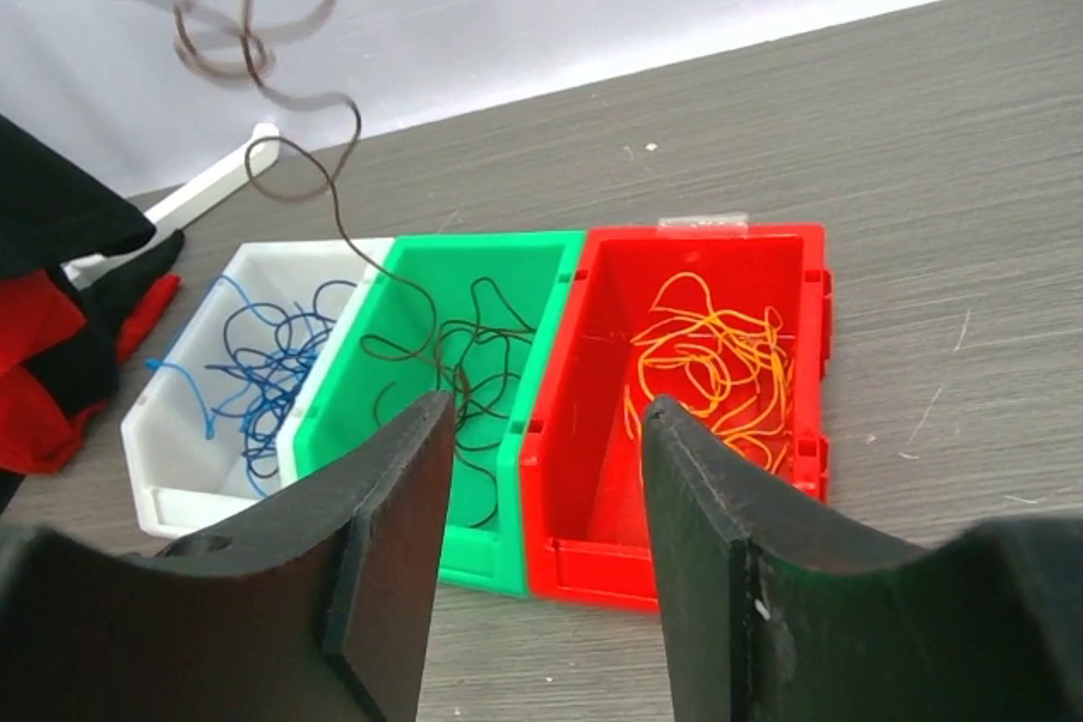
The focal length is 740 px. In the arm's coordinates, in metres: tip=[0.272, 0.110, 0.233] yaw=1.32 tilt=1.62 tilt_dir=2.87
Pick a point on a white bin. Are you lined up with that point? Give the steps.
White bin: at (185, 466)
Spot straight below the gripper: (713, 713)
Gap right in the image ≈ -0.282 m
Gap up in the image ≈ 0.146 m
Image right, in the arm's axes = (cos(yaw), sin(yaw)) = (cos(1.32), sin(1.32)) = (0.248, 0.969)
Image up, in the arm's axes = (-sin(yaw), cos(yaw)) = (-0.969, 0.248)
Move = gap right × image right + gap up × image up = -0.282 × (0.248, 0.969) + 0.146 × (-0.969, 0.248) = (-0.211, -0.237) m
New position = tip + move = (0.272, 0.110) + (-0.211, -0.237) = (0.061, -0.127) m
Distance to move = √((-0.211)² + (-0.237)²) = 0.317 m
Lined up (within 0.02 m)? 0.317 ≥ 0.02, so no
